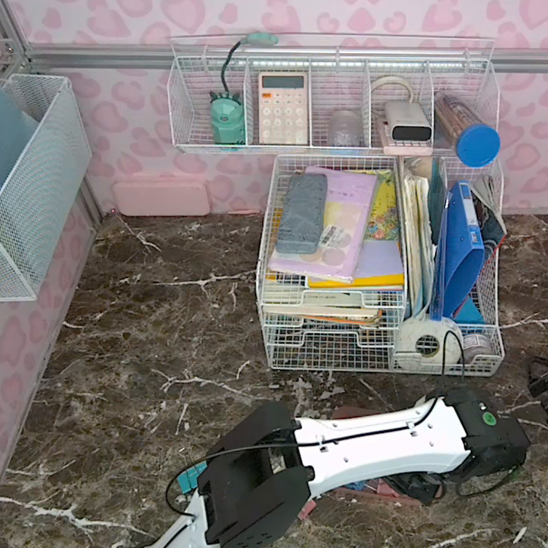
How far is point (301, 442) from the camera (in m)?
0.490
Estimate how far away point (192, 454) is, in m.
0.889
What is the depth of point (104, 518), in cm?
83.1
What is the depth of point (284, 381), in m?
0.971
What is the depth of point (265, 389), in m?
0.961
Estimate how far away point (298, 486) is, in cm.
46.2
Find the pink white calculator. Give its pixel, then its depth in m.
(282, 96), 0.961 m
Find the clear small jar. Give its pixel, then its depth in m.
(344, 127), 0.969 m
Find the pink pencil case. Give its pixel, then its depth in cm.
(129, 198), 120.3 cm
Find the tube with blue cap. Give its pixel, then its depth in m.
(478, 144), 0.848 m
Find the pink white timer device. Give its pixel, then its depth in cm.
(409, 133), 90.1 cm
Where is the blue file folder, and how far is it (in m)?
(460, 244), 0.914 m
